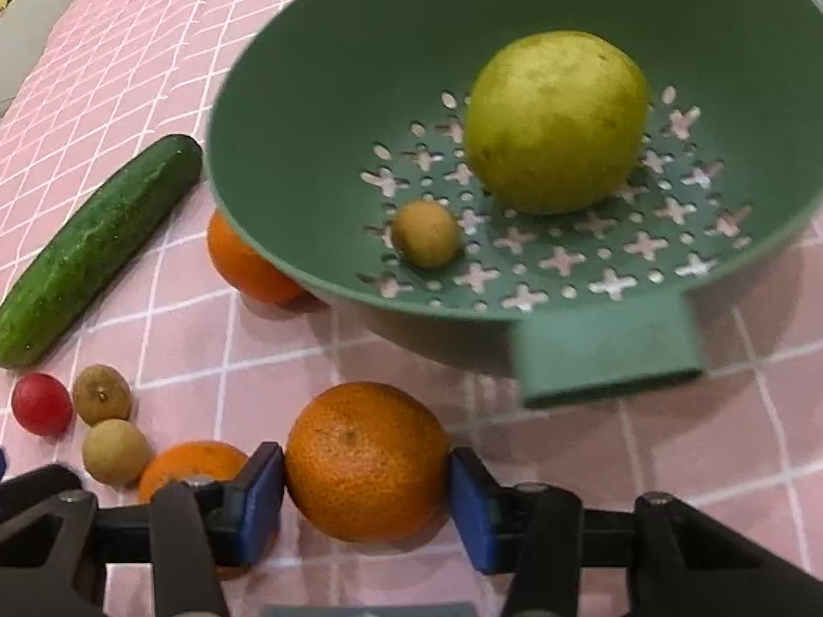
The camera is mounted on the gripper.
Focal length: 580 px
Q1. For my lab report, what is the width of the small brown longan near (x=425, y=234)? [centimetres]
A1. It measures about 2.3 centimetres.

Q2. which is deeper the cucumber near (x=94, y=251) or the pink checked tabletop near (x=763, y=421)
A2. The cucumber, it's more distant.

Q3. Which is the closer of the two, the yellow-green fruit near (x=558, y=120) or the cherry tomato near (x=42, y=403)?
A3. Closer: the yellow-green fruit

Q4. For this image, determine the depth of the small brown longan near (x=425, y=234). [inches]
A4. Looks like 8.0 inches.

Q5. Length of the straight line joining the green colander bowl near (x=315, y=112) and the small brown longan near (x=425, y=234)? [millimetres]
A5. That's roughly 68 millimetres.

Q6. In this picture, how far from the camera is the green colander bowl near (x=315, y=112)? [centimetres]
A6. 21.8 centimetres or so.

